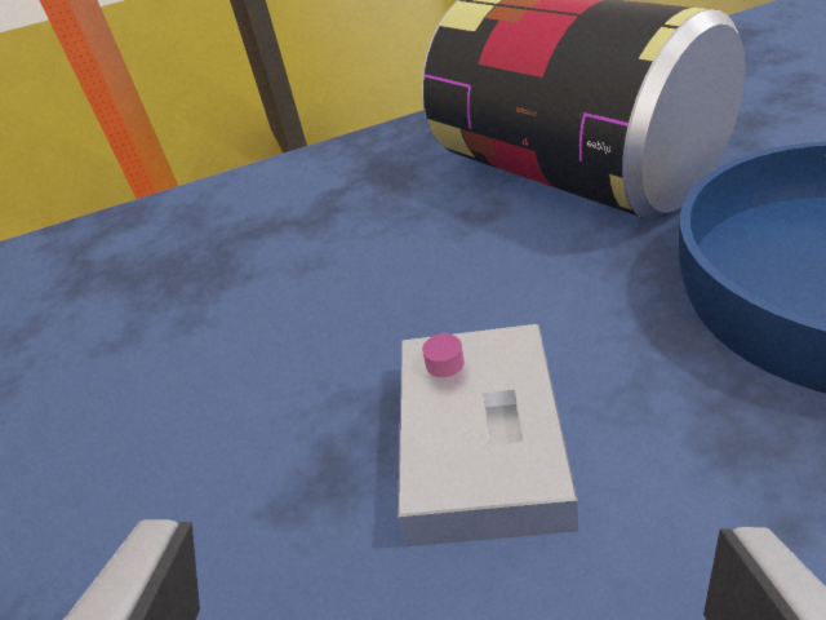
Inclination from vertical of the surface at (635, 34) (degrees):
68°
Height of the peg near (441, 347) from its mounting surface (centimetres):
0.7 centimetres
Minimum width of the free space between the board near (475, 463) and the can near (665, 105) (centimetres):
6.4 centimetres
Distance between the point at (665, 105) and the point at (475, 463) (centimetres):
13.5 centimetres
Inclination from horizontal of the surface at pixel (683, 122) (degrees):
90°
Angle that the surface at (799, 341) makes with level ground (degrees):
88°
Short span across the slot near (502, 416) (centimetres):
0.9 centimetres
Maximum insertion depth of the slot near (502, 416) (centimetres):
0.6 centimetres
